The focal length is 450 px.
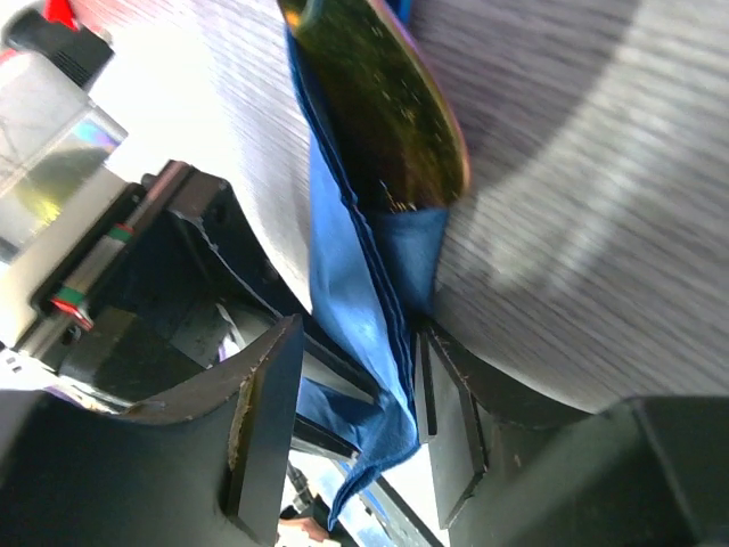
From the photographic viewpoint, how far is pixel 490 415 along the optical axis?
67 millimetres

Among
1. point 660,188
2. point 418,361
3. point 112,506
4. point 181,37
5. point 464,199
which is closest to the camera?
point 112,506

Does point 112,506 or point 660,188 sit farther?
point 660,188

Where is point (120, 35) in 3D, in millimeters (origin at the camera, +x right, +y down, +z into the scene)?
(-136, -131, 244)

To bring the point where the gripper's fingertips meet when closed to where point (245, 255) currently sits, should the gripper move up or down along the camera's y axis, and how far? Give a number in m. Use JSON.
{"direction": "up", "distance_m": 0.024}

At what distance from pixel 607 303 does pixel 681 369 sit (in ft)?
0.057

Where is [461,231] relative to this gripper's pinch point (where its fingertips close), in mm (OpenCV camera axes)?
(26, -28, -39)

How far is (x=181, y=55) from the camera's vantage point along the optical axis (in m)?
0.190

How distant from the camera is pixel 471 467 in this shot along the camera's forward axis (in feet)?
0.248

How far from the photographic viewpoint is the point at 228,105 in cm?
18.0

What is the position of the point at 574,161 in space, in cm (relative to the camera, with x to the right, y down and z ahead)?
(3.6, -1.9, 7.6)

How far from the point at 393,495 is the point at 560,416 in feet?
1.116

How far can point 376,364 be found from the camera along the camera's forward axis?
0.534 ft

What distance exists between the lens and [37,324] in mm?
127

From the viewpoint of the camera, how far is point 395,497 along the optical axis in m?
0.362

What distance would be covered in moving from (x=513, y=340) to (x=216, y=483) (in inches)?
3.19

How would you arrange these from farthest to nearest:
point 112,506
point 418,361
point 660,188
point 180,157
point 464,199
point 180,157 > point 418,361 > point 464,199 > point 660,188 > point 112,506

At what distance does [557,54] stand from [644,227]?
1.24 inches

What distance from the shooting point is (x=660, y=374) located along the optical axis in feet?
0.286

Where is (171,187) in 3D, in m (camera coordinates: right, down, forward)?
(-0.064, -0.028, 0.146)

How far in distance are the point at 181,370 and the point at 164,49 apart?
150 millimetres

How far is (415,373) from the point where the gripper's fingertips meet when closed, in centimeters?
2.5

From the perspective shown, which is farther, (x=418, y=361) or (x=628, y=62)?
(x=418, y=361)

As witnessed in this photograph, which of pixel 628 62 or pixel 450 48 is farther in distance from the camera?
pixel 450 48

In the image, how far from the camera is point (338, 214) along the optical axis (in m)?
0.125

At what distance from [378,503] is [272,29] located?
400 millimetres

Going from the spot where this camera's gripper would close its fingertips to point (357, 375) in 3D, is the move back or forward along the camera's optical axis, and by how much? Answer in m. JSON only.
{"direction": "forward", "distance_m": 0.043}
